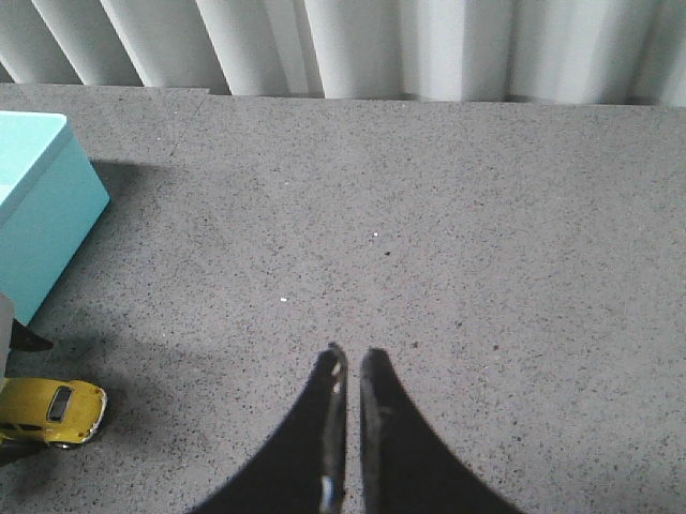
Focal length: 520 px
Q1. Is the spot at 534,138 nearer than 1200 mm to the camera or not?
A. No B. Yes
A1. B

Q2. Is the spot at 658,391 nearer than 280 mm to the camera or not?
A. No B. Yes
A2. A

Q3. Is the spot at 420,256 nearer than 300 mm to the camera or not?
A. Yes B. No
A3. B

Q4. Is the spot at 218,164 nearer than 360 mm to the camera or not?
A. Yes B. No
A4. B

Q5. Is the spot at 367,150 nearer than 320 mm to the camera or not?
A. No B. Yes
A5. A

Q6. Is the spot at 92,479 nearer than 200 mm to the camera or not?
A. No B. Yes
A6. A

